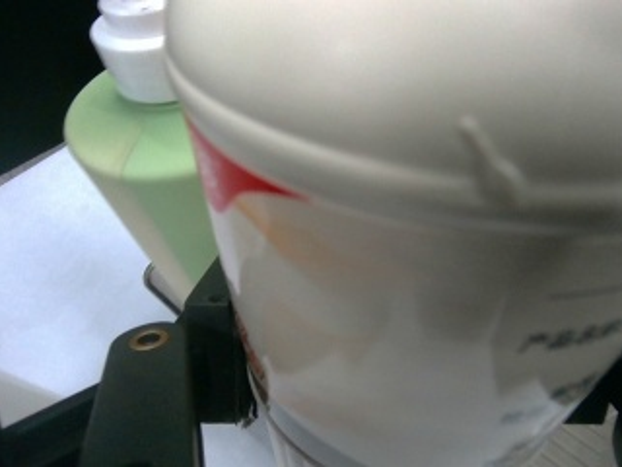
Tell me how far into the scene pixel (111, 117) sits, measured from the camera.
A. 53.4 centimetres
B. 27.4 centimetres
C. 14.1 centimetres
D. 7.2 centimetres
C. 14.1 centimetres
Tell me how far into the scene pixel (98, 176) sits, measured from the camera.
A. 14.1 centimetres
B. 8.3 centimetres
A. 14.1 centimetres
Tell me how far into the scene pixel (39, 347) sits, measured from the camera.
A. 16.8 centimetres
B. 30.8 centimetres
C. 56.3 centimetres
B. 30.8 centimetres
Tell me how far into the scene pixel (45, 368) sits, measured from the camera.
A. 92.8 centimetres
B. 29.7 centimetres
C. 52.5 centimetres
B. 29.7 centimetres
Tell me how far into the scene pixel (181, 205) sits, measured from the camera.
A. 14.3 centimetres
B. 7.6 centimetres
A. 14.3 centimetres
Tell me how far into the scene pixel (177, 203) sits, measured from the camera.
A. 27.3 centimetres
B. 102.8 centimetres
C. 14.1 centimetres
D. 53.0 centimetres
C. 14.1 centimetres
